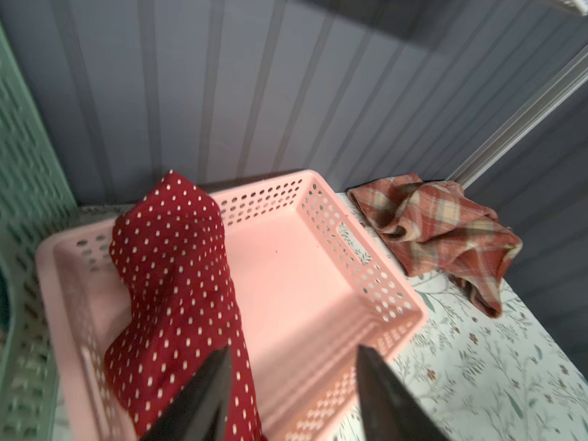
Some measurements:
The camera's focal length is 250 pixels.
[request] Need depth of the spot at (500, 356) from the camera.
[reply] about 42.2cm
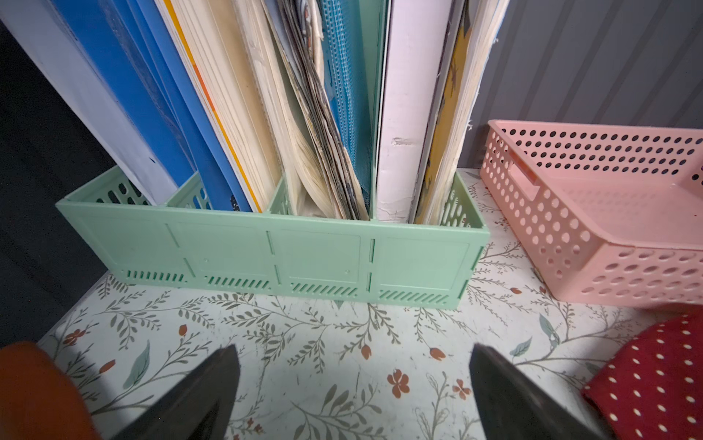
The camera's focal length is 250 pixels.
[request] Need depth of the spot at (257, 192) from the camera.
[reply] about 22.7cm
